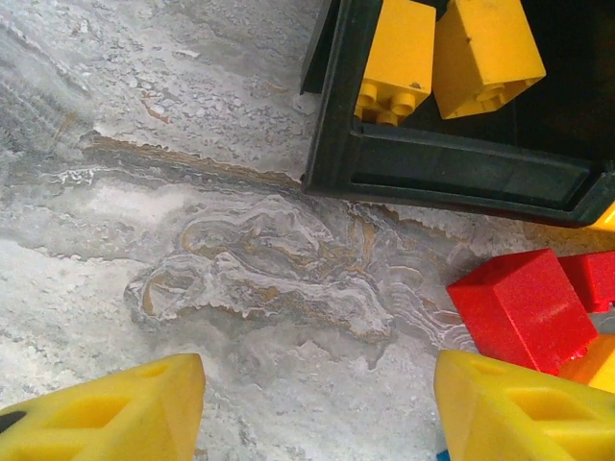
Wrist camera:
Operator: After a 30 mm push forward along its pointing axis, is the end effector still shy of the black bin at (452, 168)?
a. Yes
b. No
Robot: a
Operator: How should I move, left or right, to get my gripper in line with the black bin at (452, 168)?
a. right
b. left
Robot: a
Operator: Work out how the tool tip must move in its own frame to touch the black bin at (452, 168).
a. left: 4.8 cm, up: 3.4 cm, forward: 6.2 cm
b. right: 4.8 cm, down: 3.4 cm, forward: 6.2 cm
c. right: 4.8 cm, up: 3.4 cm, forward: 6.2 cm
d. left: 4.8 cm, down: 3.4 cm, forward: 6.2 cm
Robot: c
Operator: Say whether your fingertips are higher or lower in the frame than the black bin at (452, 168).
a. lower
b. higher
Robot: a
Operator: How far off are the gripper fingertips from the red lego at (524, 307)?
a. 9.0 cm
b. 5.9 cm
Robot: a
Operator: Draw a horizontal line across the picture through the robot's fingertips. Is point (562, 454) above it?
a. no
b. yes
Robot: a
